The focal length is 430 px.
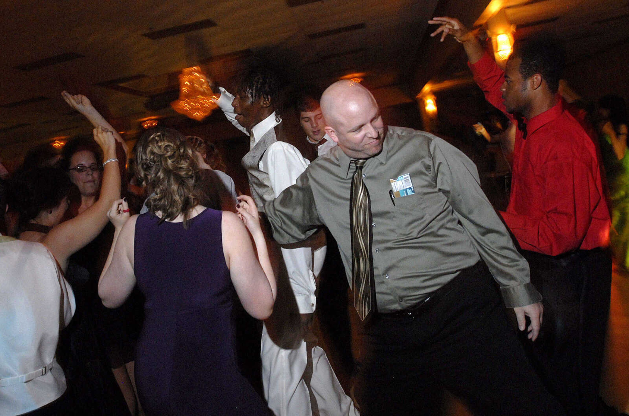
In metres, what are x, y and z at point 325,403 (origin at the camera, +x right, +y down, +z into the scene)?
(0.06, 1.00, 2.18)

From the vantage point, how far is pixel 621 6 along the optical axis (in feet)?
21.8

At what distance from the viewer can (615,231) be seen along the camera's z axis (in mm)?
4203

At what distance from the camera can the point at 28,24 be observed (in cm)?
414

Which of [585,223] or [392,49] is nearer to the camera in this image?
[585,223]

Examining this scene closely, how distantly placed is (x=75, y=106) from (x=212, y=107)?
4.72ft

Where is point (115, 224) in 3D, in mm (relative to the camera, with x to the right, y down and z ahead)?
(-780, 65, 1677)

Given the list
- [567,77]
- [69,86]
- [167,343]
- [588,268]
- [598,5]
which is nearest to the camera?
[167,343]

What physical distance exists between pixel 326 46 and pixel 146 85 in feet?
9.81

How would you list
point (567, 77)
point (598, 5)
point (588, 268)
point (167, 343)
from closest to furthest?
point (167, 343) → point (588, 268) → point (598, 5) → point (567, 77)

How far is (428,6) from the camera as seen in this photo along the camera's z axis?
216 inches

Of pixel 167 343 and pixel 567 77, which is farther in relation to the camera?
pixel 567 77

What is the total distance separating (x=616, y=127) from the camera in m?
3.71

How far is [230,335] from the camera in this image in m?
1.49

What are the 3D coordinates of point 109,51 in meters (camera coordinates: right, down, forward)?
(-2.50, -1.90, 5.21)

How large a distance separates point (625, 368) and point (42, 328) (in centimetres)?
298

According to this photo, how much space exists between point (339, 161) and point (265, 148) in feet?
1.79

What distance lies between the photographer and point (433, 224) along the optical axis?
1554 millimetres

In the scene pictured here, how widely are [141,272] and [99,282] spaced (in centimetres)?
21

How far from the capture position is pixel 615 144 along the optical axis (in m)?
3.70

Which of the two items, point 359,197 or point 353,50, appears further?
point 353,50

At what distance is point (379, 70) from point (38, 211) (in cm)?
778

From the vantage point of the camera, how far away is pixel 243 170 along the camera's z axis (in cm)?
813
